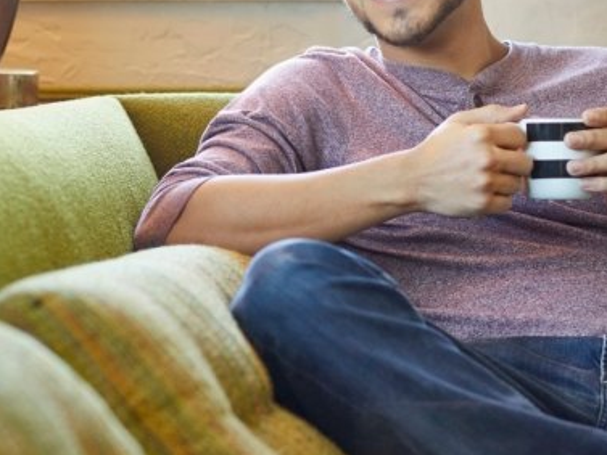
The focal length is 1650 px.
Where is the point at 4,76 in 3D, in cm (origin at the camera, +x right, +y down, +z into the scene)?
(-42, -21, 234)

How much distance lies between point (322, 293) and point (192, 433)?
28 cm

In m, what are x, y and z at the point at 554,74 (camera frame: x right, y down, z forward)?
(0.33, -0.20, 2.14)

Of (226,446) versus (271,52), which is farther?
(271,52)

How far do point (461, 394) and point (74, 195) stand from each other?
0.47 metres

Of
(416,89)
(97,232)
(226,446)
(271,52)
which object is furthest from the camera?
(271,52)

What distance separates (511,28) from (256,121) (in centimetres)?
90

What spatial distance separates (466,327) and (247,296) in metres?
0.39

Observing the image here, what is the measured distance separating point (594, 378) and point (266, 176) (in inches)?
16.8

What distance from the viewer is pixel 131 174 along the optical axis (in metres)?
2.03

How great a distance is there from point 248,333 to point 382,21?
0.71 metres

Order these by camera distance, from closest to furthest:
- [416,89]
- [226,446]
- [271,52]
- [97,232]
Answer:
[226,446] → [97,232] → [416,89] → [271,52]

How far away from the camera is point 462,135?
1.73 metres

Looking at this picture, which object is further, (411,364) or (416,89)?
(416,89)

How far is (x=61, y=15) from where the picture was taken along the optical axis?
9.38ft

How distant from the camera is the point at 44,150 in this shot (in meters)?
1.67

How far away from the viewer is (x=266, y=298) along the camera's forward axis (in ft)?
4.96

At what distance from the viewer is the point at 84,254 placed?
5.49 feet

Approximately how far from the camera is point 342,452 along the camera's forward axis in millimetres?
1494

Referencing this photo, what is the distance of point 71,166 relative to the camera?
1.74 metres

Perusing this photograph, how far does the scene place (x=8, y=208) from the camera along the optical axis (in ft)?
4.86

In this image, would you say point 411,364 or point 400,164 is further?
point 400,164

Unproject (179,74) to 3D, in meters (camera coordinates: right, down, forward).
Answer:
(-0.22, -0.27, 2.87)
